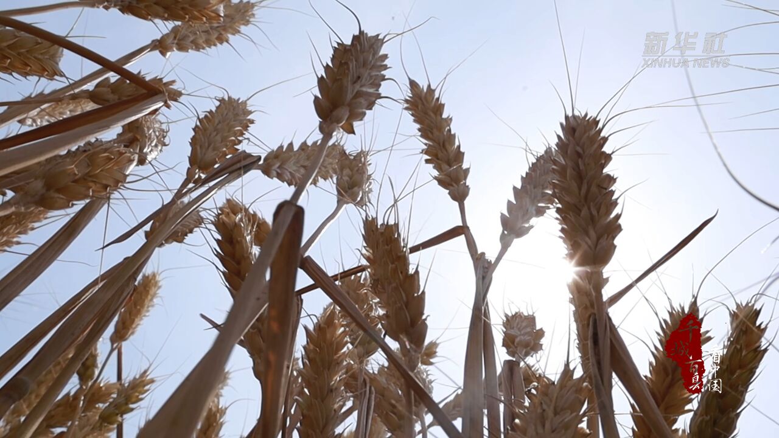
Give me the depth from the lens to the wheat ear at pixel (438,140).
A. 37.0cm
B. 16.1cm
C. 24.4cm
A
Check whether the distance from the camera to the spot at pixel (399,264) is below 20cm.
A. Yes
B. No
B
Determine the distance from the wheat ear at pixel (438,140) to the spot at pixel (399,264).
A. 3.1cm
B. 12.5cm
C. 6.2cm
B
